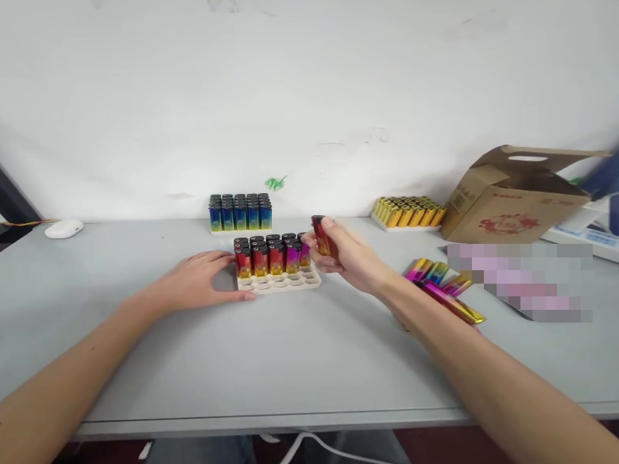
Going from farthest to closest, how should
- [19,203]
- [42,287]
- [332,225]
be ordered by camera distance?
1. [19,203]
2. [42,287]
3. [332,225]

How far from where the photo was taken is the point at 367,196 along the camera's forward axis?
1.787ft

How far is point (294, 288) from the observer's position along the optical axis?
0.368 metres

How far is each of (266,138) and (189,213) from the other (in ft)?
0.852

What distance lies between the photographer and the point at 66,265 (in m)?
0.368

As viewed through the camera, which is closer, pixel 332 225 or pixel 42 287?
pixel 332 225

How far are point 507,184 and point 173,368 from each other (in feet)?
2.034

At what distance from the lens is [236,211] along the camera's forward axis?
0.439m

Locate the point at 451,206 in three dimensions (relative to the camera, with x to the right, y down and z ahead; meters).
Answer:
(0.261, -0.066, 0.528)

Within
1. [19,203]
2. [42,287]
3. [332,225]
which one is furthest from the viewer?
[19,203]

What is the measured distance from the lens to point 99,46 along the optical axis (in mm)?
311

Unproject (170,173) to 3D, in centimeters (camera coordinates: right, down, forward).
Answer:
(-26.4, -14.7, 43.4)

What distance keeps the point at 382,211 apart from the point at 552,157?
267 millimetres

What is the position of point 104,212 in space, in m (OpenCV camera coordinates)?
(-0.434, -0.052, 0.469)

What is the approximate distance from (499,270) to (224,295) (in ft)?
1.767

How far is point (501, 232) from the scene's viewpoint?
50.9 centimetres

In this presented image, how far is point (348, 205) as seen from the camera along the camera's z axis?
21.81 inches

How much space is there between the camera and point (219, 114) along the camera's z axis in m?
0.385

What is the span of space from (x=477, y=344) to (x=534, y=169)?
41.8 cm

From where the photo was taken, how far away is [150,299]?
0.846ft

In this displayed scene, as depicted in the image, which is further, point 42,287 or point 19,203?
point 19,203

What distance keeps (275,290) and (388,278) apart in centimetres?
15.3
